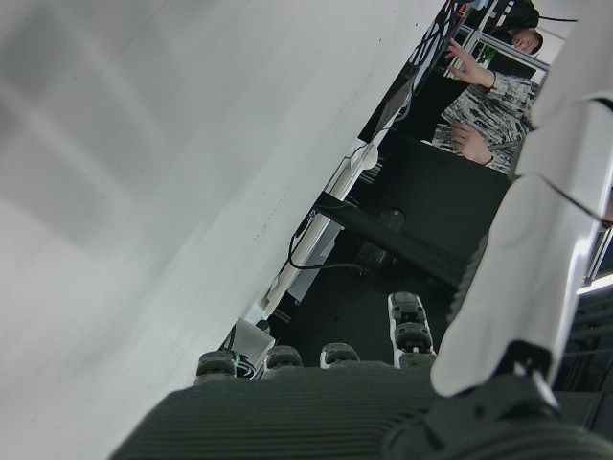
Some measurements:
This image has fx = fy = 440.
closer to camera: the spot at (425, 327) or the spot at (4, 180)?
The nearer one is the spot at (4, 180).
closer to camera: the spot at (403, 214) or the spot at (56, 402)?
The nearer one is the spot at (56, 402).
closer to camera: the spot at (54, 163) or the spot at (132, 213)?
The nearer one is the spot at (54, 163).
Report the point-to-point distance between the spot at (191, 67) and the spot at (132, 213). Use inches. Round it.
My estimate is 3 in.
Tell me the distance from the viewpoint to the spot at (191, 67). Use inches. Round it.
The depth is 8 in.
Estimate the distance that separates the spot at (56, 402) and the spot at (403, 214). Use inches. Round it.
Looks like 25 in.
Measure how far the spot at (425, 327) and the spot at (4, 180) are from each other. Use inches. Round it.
Around 7 in.
